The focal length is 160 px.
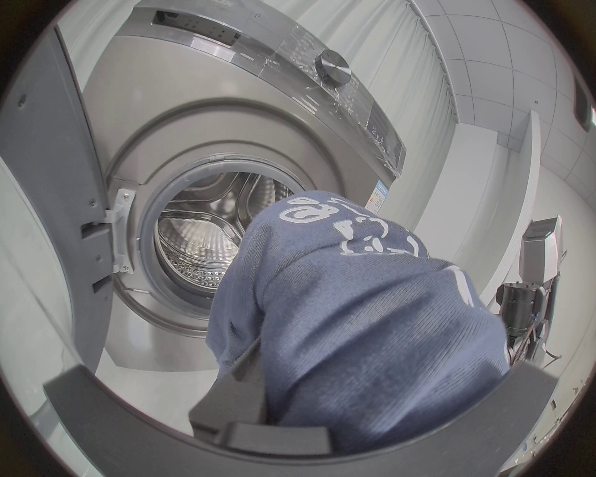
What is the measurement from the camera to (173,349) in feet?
0.909

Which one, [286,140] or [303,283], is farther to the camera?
[286,140]

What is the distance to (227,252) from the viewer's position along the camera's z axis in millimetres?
557

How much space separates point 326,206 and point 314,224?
2.2cm

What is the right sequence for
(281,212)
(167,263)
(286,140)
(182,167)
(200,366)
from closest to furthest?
(281,212) < (182,167) < (286,140) < (167,263) < (200,366)

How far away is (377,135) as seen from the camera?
0.860 ft

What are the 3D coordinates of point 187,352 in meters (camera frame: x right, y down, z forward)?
(-0.276, 0.289, 0.303)

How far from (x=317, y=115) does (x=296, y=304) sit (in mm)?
248

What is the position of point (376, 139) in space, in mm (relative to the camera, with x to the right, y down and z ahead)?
(153, -190, 262)

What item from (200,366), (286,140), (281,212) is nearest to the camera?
(281,212)

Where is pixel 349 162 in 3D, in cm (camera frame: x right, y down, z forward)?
(9.6, -13.8, 27.0)

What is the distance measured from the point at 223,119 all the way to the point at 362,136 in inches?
9.07

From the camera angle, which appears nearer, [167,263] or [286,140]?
[286,140]

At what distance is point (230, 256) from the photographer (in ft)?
1.865

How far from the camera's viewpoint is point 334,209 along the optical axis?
10.1 cm

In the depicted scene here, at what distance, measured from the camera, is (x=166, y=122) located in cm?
12.7

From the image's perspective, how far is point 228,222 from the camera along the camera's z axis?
51.9 cm

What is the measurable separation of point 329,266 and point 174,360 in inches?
20.31

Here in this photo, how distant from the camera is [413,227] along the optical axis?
1.917 m

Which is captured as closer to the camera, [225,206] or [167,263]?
[167,263]

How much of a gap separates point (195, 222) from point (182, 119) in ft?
1.315

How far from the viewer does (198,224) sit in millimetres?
479

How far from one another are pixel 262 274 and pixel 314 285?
0.106 ft
